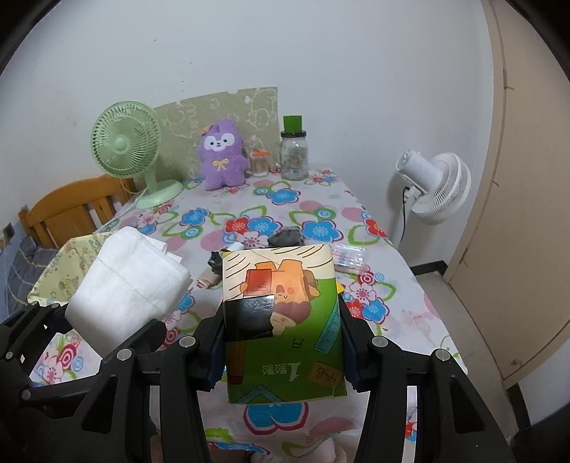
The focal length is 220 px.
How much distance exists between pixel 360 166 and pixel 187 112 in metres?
0.647

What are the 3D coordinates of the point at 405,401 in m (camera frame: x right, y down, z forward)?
(0.035, 0.048, 0.042)

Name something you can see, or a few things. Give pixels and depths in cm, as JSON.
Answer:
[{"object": "plastic sleeve", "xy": [347, 258], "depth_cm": 31.7}, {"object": "white fan", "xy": [435, 188], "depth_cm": 62.1}, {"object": "cloth pack", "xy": [124, 288], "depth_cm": 10.5}]

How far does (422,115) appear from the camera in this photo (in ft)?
2.189

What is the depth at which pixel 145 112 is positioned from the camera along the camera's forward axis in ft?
1.344

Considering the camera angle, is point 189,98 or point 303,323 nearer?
point 303,323

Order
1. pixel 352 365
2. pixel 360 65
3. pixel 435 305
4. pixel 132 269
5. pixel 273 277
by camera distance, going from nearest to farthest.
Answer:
pixel 352 365 → pixel 273 277 → pixel 132 269 → pixel 360 65 → pixel 435 305

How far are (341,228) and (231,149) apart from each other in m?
0.393

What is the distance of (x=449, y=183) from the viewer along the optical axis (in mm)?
561

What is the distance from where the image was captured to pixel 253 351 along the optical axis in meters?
0.080

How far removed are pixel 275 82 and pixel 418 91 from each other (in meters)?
0.550

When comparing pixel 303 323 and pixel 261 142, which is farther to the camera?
pixel 261 142

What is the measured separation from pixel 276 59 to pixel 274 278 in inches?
28.44

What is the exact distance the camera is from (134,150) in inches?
17.28

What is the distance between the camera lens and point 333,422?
150 mm

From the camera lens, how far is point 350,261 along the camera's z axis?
1.030ft

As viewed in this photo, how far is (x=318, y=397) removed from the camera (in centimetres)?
7.3

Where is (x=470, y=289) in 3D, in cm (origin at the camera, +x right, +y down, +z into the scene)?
(110.6, 32.4, 92.9)
